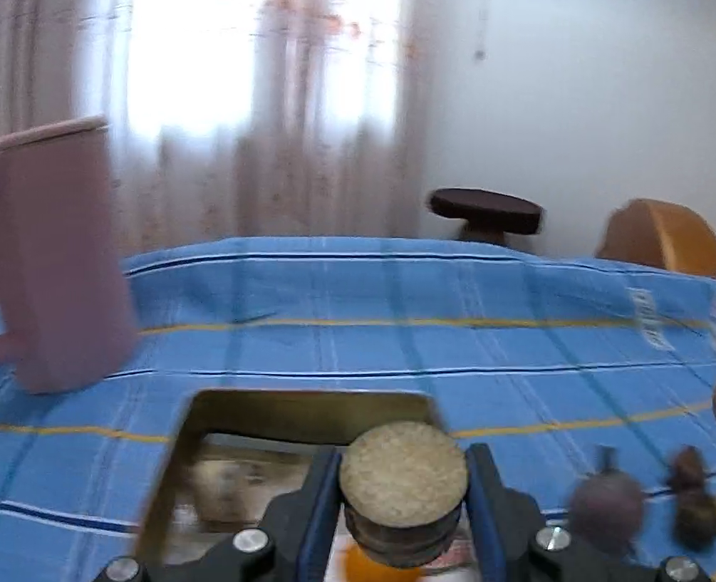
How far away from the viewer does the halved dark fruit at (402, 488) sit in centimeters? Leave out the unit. 10.0
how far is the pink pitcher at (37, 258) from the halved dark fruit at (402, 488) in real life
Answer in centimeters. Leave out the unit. 32.0
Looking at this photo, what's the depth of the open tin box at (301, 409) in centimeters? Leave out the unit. 25.3
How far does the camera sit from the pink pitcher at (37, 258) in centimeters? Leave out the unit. 26.9
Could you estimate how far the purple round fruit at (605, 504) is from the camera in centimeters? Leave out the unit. 17.3
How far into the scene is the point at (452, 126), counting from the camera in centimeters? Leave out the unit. 248.8
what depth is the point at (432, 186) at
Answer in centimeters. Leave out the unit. 263.1
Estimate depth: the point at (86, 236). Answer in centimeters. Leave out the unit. 30.1
